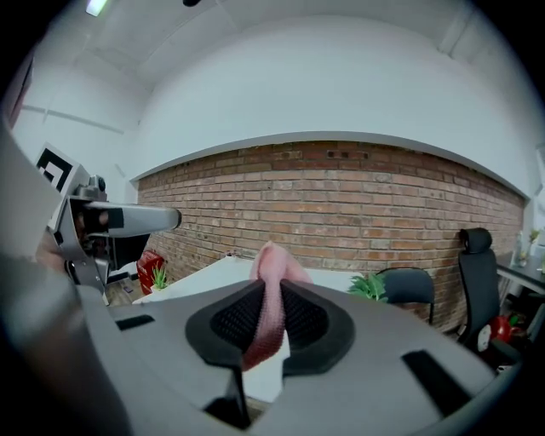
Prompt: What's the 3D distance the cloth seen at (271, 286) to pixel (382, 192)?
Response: 73.8 cm

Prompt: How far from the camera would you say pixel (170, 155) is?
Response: 80.4 cm

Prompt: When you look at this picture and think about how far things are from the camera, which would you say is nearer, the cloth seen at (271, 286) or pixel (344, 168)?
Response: the cloth seen at (271, 286)

